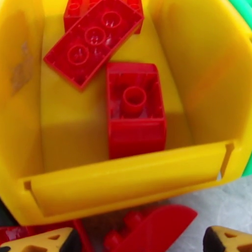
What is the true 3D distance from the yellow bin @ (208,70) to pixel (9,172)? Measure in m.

Somewhere around 0.108 m.

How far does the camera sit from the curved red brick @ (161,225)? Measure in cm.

Roughly 8.8 cm from the viewpoint.

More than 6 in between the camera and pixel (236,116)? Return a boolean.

false

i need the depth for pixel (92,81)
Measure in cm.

Roughly 14.0 cm from the viewpoint.

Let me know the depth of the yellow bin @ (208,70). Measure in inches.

Approximately 4.2 in.

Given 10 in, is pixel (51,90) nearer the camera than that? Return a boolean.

true

